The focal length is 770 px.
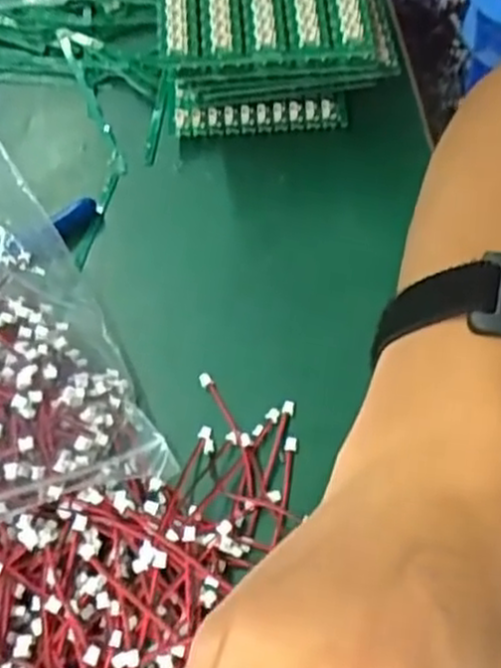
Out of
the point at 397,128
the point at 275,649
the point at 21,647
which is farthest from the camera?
the point at 397,128

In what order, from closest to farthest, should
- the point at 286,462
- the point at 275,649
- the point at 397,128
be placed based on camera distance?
the point at 275,649
the point at 286,462
the point at 397,128

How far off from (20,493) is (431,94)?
0.686m

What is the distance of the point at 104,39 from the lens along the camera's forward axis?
1.286 ft

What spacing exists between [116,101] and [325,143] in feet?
0.345

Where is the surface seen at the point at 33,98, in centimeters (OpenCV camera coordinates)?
(-10.6, -11.6, 38.5)

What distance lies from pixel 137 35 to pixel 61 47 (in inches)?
1.50

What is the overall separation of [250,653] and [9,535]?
0.134m

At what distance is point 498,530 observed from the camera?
191 mm

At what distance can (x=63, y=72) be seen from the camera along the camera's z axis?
1.275 feet

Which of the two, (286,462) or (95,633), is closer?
(95,633)

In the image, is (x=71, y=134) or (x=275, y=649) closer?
(x=275, y=649)

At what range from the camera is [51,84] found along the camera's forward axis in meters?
0.388

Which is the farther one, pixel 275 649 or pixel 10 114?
pixel 10 114

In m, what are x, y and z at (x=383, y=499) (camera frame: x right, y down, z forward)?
(0.034, 0.042, 0.197)

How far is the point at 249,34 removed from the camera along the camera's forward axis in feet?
1.048

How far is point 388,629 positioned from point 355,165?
258 millimetres

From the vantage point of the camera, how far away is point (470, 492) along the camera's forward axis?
196 millimetres

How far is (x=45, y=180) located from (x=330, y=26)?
148 millimetres

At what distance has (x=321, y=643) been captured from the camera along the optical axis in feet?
0.497

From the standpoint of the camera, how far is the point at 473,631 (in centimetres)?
16.5

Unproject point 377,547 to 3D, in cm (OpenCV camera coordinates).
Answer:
(2.9, 4.9, 17.8)

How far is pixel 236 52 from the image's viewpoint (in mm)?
317
